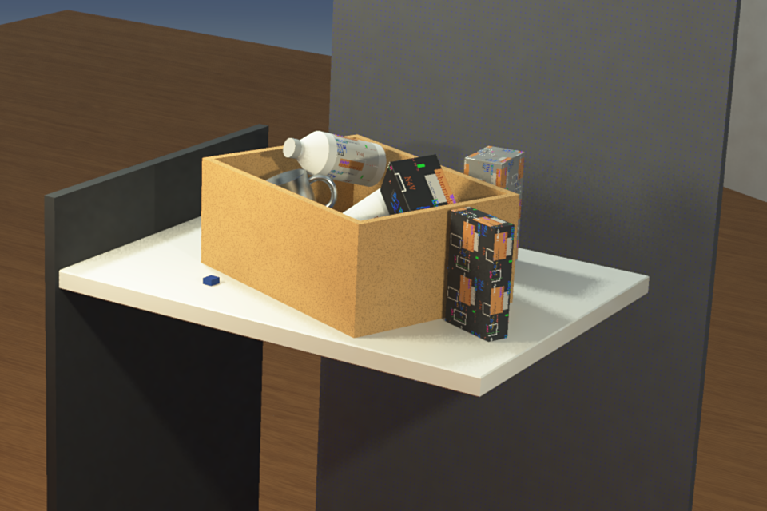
The camera's distance to the box at pixel column 479, row 273 comes out to 2.9 meters.
Judging from the image, the box at pixel column 479, row 273 is about 0.2 meters long.
